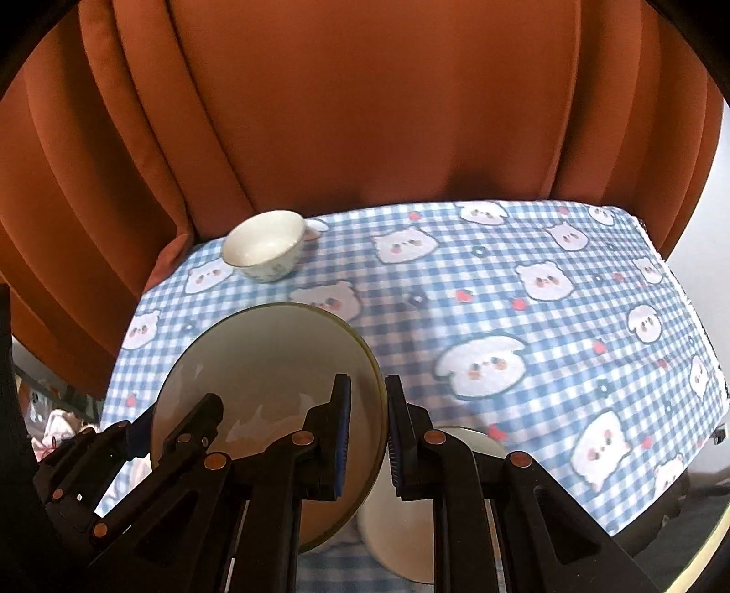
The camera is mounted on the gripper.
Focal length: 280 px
distance from camera to point (350, 107) (centimetres): 33.5
distance from camera to point (259, 175) (centimetres): 40.7
distance from camera to point (529, 103) (centimetres): 30.9
distance from camera to point (544, 457) (centimetres): 22.2
distance from camera to point (155, 406) (centimetres): 11.6
distance from camera to point (430, 206) (centimetres): 47.8
camera range to point (220, 418) (centimetres): 13.1
point (544, 457) distance from point (259, 175) (centimetres): 55.7
